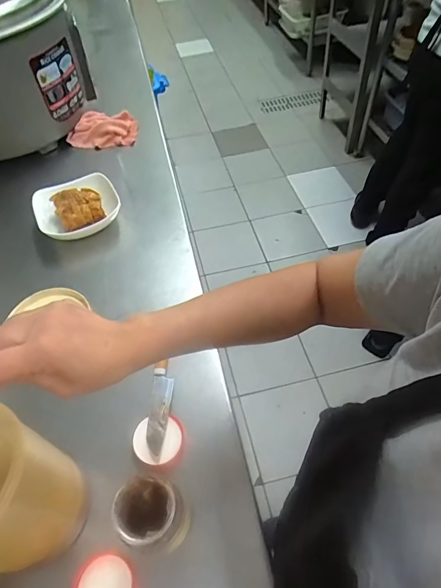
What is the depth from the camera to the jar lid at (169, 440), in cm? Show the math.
Opposite edges: (132, 439), (183, 439)
Physical span parallel to the image plane ~ 6.3 cm
Span in pixels = 183 - 132 = 51 px
Focal length ~ 380 px
Depth = focal length * physical span / span in pixels = 380 * 6.3 / 51 = 46.9 cm
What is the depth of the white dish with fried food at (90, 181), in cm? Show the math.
Opposite edges: (36, 222), (118, 196)
Physical span parallel to the image plane ~ 16.3 cm
Span in pixels = sqrt((118 - 36)**2 + (222 - 196)**2) = 86 px
Depth = focal length * physical span / span in pixels = 380 * 16.3 / 86 = 72.0 cm
